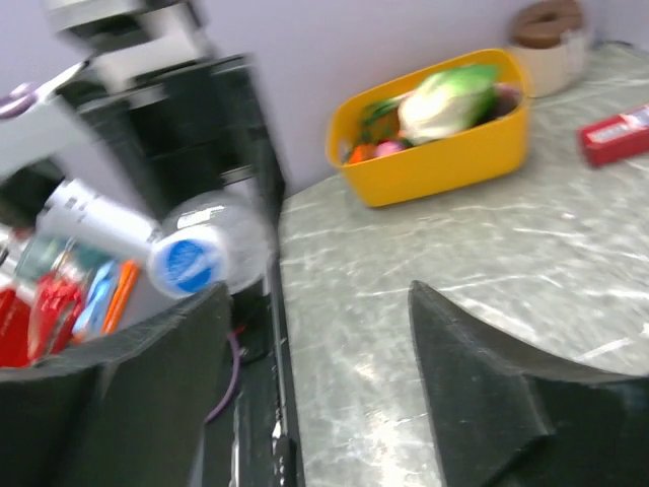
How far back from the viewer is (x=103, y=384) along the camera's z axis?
68 mm

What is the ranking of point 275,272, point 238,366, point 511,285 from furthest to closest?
point 275,272, point 238,366, point 511,285

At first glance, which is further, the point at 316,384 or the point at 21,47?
the point at 21,47

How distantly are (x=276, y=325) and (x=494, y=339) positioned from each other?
1.875 ft

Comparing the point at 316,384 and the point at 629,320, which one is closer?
the point at 629,320

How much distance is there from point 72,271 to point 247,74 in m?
0.836

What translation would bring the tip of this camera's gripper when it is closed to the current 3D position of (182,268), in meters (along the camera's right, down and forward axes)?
(-0.062, -0.006, 0.029)

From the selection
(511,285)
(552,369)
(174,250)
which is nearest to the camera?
(552,369)

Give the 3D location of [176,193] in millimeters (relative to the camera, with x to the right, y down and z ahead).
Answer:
(-115, -35, 294)

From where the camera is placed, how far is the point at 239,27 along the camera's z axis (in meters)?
0.645

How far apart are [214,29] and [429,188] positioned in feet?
1.412

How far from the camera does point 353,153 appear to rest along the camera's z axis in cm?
69.3

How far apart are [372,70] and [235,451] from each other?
0.656 metres

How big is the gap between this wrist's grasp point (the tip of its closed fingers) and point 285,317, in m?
0.504

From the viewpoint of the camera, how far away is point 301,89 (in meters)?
0.728

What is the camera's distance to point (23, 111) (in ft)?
1.220

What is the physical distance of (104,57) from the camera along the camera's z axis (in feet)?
0.760

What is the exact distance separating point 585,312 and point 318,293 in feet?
1.190

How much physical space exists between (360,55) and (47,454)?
745 mm

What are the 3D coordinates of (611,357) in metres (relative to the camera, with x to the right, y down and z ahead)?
(0.294, 0.122, 0.413)

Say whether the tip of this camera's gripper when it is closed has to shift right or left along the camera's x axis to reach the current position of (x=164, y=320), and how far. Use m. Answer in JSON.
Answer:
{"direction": "left", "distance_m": 0.038}

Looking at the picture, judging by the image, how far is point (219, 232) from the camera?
192 mm

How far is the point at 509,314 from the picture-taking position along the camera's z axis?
48.9 cm

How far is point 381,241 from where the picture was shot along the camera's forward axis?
0.651 m

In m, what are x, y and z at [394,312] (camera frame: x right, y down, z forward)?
(0.088, 0.100, 0.558)

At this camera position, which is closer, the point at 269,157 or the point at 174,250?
the point at 174,250

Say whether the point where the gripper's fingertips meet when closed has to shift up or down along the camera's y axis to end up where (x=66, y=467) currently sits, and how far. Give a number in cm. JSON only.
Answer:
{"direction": "down", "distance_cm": 1.8}
